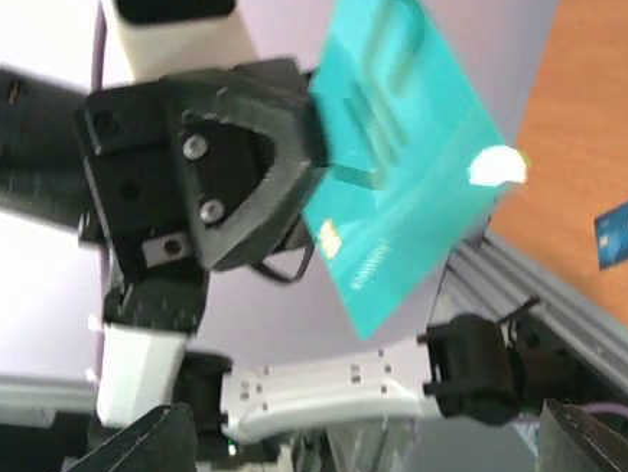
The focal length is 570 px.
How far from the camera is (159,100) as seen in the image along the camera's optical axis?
0.614 feet

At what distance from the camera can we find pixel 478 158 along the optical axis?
8.6cm

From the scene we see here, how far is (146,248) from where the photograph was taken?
20.2 centimetres

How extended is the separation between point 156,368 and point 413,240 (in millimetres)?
328

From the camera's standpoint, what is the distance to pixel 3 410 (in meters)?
0.831

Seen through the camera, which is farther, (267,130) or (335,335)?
(335,335)

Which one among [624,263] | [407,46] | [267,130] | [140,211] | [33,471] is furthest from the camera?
[33,471]

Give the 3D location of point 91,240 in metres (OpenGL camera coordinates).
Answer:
(-0.110, -0.002, -0.291)

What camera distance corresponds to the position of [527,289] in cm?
62.5

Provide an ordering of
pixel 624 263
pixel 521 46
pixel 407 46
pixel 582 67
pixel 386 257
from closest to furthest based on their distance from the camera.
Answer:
pixel 407 46 → pixel 386 257 → pixel 624 263 → pixel 582 67 → pixel 521 46

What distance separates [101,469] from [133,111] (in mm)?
137

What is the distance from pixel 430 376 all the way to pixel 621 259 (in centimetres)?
20.3

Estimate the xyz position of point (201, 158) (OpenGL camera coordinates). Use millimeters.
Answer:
(-35, 24, -181)

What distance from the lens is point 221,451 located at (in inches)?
20.31

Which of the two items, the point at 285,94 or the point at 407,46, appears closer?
the point at 407,46

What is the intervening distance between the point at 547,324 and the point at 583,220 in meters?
0.113

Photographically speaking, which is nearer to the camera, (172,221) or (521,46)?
(172,221)

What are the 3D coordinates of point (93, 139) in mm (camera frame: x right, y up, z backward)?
(-70, 31, -187)

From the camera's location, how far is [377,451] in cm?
97.0

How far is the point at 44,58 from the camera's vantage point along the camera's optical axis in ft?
2.063

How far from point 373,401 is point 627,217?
0.281m

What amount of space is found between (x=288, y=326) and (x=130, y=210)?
2.103 feet

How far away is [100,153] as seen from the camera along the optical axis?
18.7 centimetres
